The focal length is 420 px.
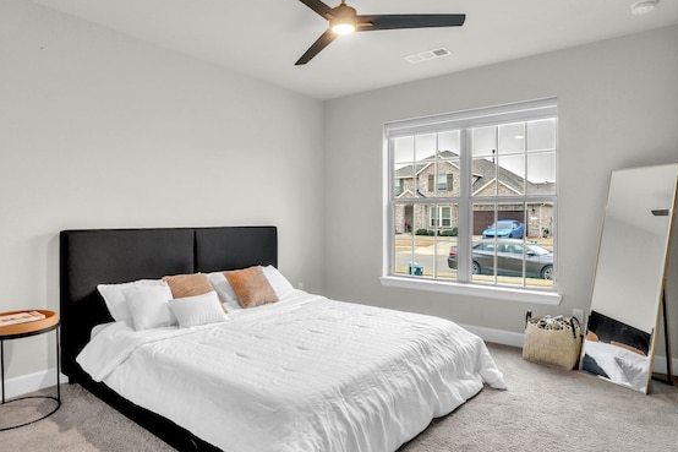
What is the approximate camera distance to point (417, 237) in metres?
4.86

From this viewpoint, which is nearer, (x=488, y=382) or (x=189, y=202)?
(x=488, y=382)

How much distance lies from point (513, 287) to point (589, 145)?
146 cm

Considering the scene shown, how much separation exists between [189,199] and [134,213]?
1.76 ft

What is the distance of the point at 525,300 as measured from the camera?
402 cm

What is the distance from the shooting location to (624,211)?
342cm

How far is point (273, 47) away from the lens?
3.64m

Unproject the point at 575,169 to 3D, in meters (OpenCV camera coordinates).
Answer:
(2.06, -0.49, 3.78)

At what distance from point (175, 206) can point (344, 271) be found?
225 centimetres

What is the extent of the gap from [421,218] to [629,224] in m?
1.96

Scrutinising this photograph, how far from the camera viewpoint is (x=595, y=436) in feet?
8.08

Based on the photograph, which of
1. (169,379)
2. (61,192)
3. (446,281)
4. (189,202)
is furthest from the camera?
(446,281)

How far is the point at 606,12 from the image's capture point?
3.13 meters

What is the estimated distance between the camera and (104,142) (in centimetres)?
327

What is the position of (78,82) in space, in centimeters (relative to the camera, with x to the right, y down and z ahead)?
(-196, -108, 310)

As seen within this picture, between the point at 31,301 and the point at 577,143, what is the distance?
4498 millimetres

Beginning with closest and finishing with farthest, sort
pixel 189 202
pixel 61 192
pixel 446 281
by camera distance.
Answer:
1. pixel 61 192
2. pixel 189 202
3. pixel 446 281

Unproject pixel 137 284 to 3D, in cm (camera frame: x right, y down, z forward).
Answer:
(-154, 45, 318)

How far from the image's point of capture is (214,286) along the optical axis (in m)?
3.61

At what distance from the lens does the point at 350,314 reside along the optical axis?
3.33 m

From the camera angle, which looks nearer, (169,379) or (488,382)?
(169,379)

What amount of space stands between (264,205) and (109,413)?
8.25ft
